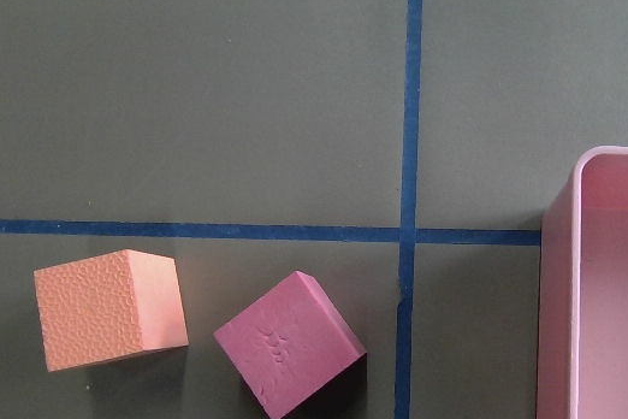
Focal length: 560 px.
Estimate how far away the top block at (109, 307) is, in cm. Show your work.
True size ≈ 6.0 cm
Edges: (100, 255), (118, 357)
Apparent size = sqrt((118 - 100)^2 + (357 - 255)^2) = 104 px
Depth = focal length * true size / apparent size = 560 * 6.0 / 104 = 32.3 cm
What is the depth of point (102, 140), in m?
0.394
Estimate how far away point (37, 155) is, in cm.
39.7
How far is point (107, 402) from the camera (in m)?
0.376
